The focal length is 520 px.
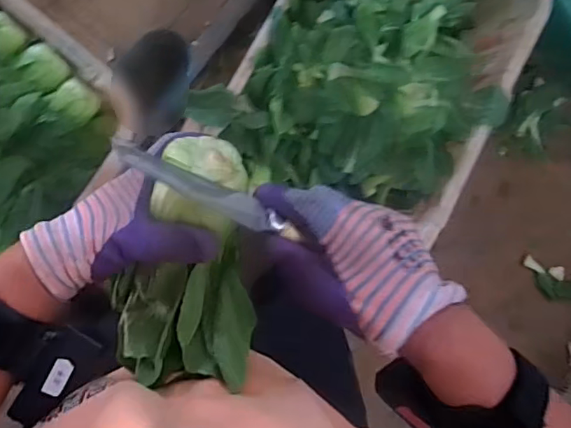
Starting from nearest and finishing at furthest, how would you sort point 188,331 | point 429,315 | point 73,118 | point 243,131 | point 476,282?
point 429,315
point 188,331
point 73,118
point 243,131
point 476,282

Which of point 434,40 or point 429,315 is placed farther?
point 434,40

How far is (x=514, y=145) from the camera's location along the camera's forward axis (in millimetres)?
1416

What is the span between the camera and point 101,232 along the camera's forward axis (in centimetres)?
34.1

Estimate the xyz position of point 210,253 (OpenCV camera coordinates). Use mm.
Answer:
(-50, 25, 344)

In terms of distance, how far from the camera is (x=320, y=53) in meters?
0.924

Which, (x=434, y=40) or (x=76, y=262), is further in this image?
(x=434, y=40)

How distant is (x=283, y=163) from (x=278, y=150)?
28 mm

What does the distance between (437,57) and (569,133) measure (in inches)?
24.42

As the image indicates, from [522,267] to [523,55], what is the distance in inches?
24.21

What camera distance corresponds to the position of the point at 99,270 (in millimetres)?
350

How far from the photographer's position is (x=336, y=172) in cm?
101.9

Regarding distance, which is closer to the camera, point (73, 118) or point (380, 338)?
point (380, 338)

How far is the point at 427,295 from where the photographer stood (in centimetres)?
34.0

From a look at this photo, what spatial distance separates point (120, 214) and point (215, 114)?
1.846ft

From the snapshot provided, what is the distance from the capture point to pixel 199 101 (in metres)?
0.867

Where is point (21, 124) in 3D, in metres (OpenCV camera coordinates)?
(-0.385, -0.131, 0.724)

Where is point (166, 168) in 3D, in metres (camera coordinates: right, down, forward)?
(-0.074, -0.028, 0.317)

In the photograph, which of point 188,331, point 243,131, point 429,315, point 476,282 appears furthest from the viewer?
point 476,282

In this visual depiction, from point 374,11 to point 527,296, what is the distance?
914mm

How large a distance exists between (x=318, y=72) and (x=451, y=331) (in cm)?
67.2

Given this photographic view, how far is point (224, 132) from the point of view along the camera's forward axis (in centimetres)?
99.3

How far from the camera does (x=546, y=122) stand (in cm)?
147.4
